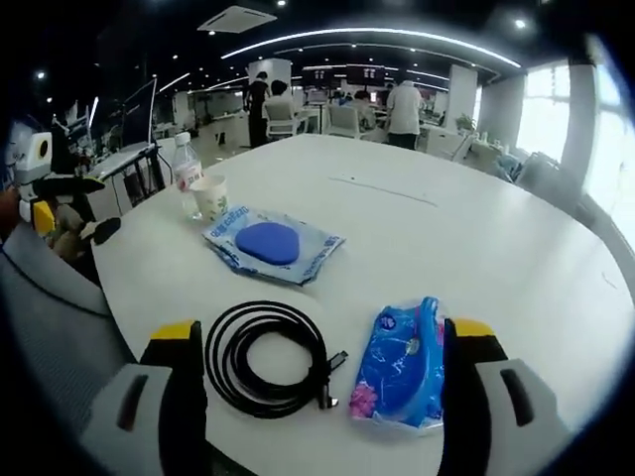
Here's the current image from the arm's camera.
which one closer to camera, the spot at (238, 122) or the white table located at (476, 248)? the white table located at (476, 248)
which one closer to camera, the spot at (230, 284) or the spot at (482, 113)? the spot at (230, 284)
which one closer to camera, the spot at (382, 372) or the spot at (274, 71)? the spot at (382, 372)
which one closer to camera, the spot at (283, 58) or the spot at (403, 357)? the spot at (403, 357)
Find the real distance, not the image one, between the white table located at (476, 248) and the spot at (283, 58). 5.31 metres
